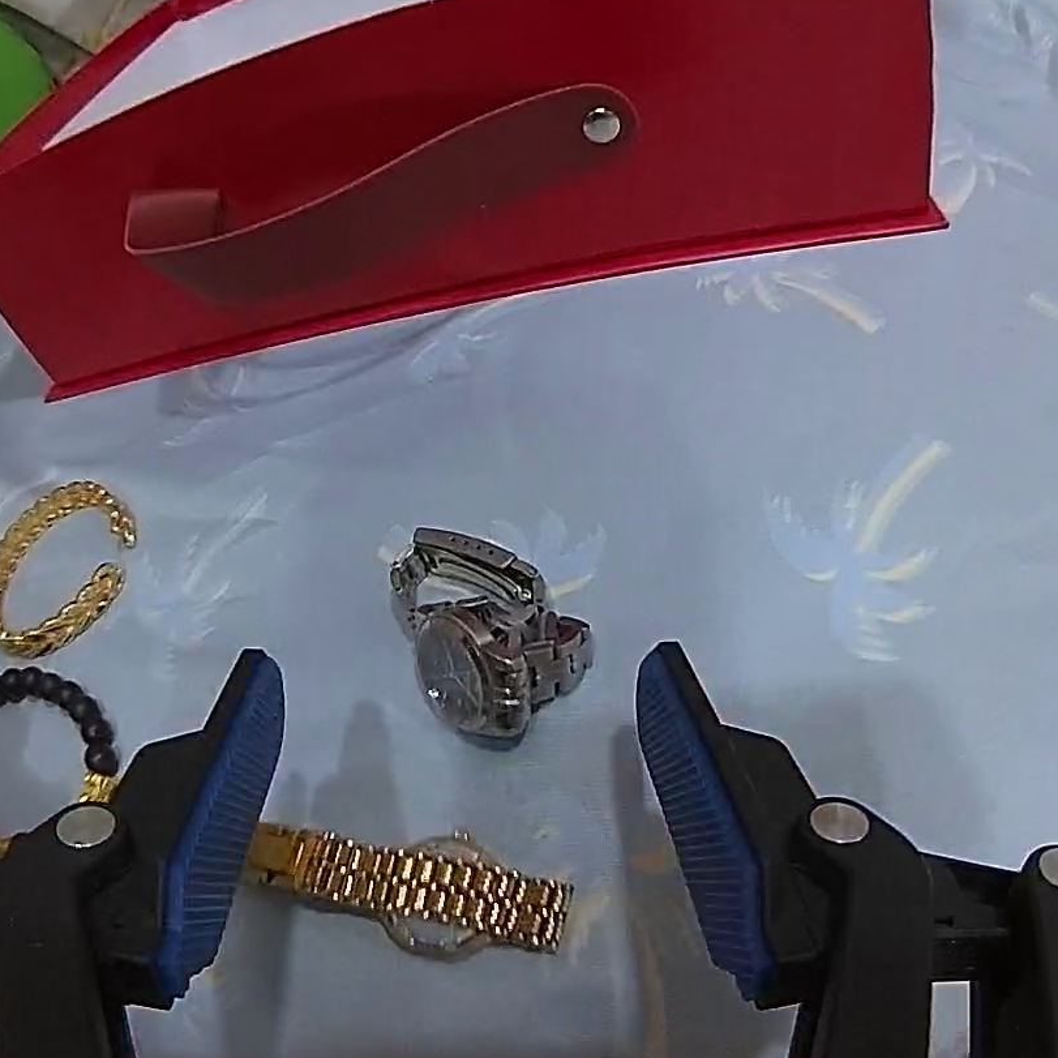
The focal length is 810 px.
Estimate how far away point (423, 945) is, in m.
0.124
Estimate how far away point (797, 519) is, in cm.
15.8
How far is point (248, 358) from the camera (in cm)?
26.4
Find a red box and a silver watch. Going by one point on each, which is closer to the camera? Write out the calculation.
Red box: at (654, 54), depth ≈ 18.2 cm
Silver watch: at (495, 654), depth ≈ 14.2 cm
Comparison: 14.2 < 18.2
Closer: silver watch
